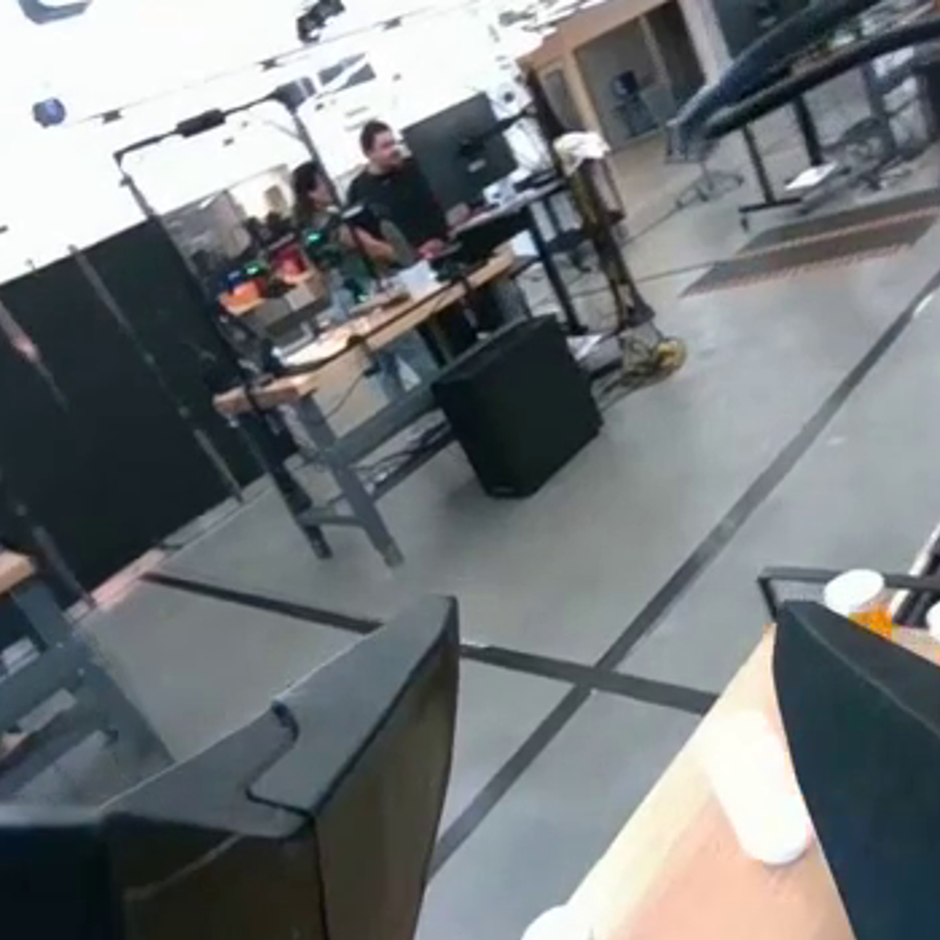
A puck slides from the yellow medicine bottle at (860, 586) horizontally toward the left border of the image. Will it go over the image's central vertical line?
Yes.
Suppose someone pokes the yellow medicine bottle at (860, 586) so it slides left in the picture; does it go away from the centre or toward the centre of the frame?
Toward the centre.
